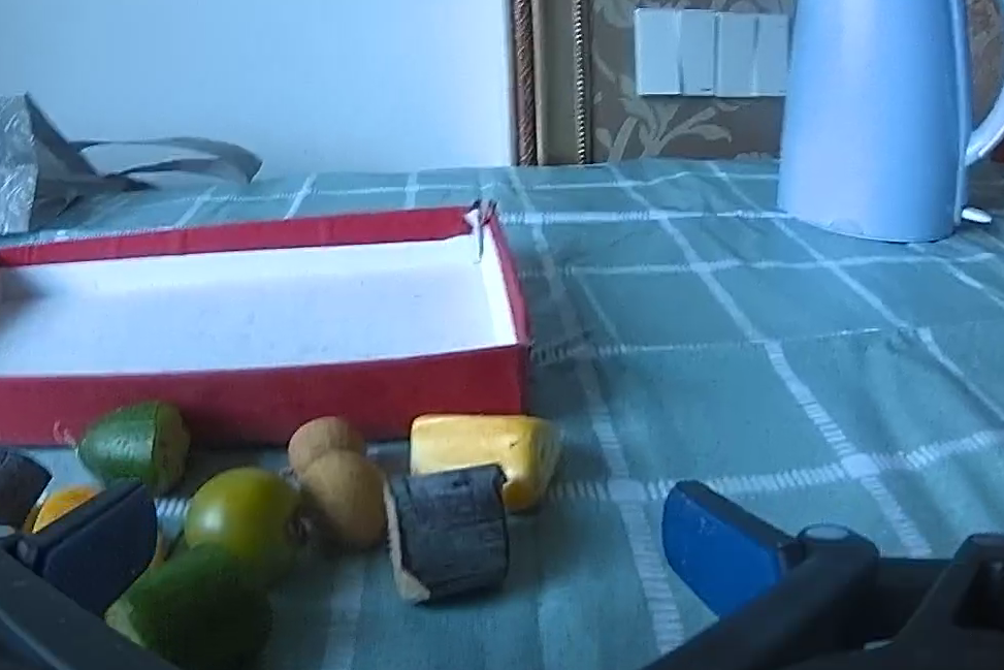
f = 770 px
- Which horizontal direction does the dark-skinned slice take toward the smaller green tomato seen at 241,525 in this image, right or left?
- Left
- Direction check: does moving the blue kettle to the smaller green tomato seen at 241,525 mean going left or right in the image?
- Left
- Does the dark-skinned slice have a width below 2 centimeters? Yes or no?
- No
- Is the blue kettle supposed to come closer to the camera or go farther from the camera to get to the dark-skinned slice?
- Closer
- If the gripper picked up the blue kettle, would it bring it closer to the camera or farther from the camera to place it at the smaller green tomato seen at 241,525?
- Closer
